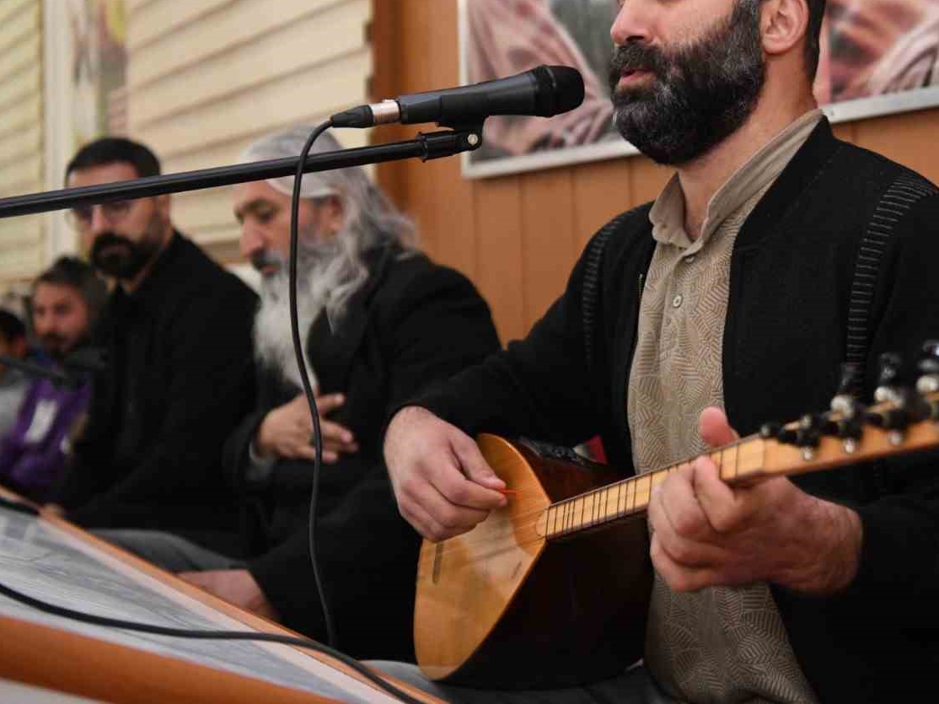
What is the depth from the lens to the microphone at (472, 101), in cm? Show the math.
Opposite edges: (332, 127), (580, 74)
Physical span across the line of sight ≈ 27.1 cm
Span in pixels = sqrt((580 - 332)^2 + (127 - 74)^2) = 254 px
Focal length ≈ 1120 px
Distance from the camera = focal length * physical span / span in pixels = 1120 * 27.1 / 254 = 119.5 cm
